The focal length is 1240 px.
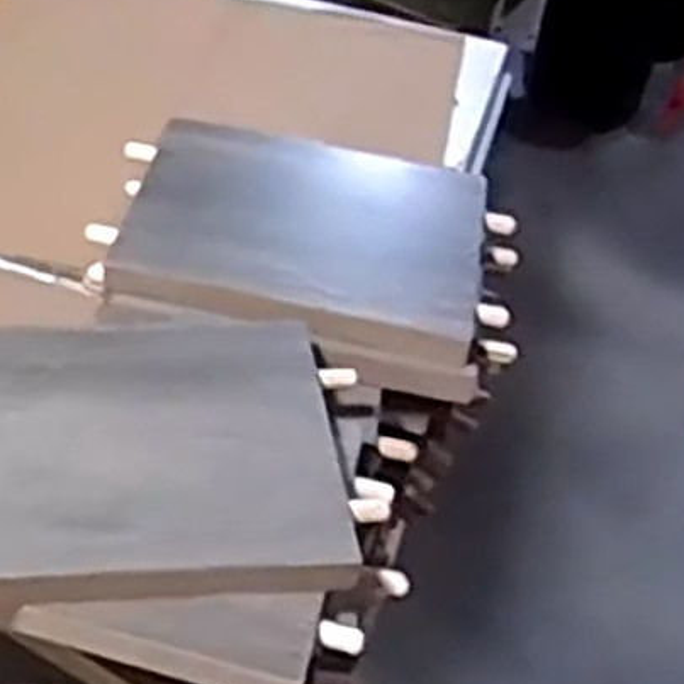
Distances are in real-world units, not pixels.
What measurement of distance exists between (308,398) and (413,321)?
6.6 cm

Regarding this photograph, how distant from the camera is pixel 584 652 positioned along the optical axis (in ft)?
5.99

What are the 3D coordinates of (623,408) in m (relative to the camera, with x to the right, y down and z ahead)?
(0.463, 0.105, 2.146)

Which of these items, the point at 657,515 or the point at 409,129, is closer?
the point at 409,129

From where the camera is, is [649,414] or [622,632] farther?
[649,414]

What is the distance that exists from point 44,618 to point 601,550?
1613 mm

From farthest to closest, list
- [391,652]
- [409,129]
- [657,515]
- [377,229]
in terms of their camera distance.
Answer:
[657,515] > [391,652] > [409,129] > [377,229]

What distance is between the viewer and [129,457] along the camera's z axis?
431 mm

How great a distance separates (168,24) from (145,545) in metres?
0.79

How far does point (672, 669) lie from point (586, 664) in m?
0.13

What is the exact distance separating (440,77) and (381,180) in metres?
0.65

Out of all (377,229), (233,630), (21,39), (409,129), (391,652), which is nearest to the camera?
(233,630)

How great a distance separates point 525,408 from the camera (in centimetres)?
204.3

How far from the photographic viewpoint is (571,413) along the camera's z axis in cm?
208.1

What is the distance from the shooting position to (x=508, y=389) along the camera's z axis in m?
2.04

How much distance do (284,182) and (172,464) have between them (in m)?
0.18

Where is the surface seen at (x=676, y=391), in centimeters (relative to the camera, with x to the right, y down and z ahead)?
(56.1, 7.8, 219.6)

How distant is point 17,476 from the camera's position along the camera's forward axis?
1.389ft

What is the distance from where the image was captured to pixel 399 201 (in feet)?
1.83

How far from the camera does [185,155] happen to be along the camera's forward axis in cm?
56.9

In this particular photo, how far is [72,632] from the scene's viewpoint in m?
0.41

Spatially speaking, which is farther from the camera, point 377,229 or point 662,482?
point 662,482

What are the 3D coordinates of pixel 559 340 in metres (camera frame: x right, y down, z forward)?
(0.370, -0.007, 2.199)
